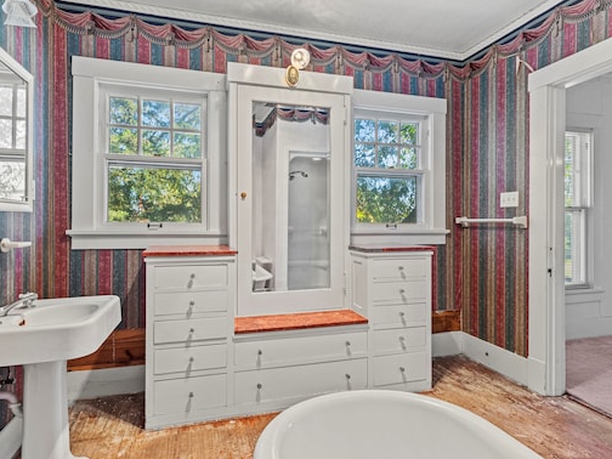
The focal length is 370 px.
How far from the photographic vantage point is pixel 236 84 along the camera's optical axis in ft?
8.72

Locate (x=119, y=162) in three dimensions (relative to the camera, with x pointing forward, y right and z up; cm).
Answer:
(260, -133, 48)

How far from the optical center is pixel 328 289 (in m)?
2.87

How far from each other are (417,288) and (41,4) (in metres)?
3.10

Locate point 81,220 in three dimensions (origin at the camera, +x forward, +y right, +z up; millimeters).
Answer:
(2482, -1537, 62)

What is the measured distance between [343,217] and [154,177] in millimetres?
1441

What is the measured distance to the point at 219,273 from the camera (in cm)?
230

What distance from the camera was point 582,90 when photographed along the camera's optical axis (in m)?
3.82

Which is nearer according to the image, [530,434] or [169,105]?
[530,434]

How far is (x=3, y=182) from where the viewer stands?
168 centimetres

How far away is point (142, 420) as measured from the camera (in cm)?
226

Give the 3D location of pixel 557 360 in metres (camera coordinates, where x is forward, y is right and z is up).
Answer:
(2.71, 1.74, -0.90)

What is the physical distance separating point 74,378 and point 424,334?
97.6 inches

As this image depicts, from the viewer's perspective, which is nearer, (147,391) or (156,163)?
(147,391)

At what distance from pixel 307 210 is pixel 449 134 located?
162 cm

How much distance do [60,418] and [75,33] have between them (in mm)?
2389

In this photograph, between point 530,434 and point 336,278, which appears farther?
point 336,278

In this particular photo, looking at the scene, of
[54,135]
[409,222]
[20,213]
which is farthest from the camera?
[409,222]

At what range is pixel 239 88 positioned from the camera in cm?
266

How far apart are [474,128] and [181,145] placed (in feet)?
8.11

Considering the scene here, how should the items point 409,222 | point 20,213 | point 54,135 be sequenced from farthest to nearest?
point 409,222 > point 54,135 > point 20,213

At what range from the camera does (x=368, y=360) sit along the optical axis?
2.64 m

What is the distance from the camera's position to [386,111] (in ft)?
10.7
